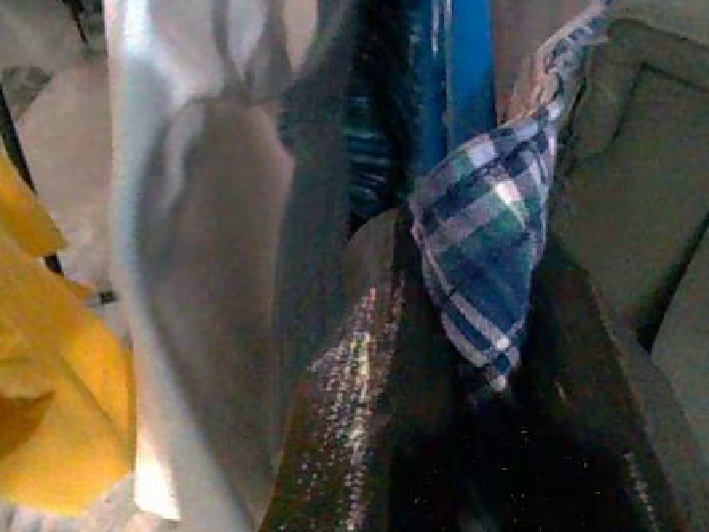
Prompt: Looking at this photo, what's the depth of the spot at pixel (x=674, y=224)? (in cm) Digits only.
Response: 63.2

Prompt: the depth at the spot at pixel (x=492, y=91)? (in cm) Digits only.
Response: 9.8

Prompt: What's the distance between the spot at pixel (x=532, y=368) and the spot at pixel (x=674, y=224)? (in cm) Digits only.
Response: 64.3

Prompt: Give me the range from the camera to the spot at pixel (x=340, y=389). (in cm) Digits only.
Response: 6.3

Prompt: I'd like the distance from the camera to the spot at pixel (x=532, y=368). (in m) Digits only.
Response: 0.068

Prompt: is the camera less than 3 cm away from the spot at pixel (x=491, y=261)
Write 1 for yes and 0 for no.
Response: 0

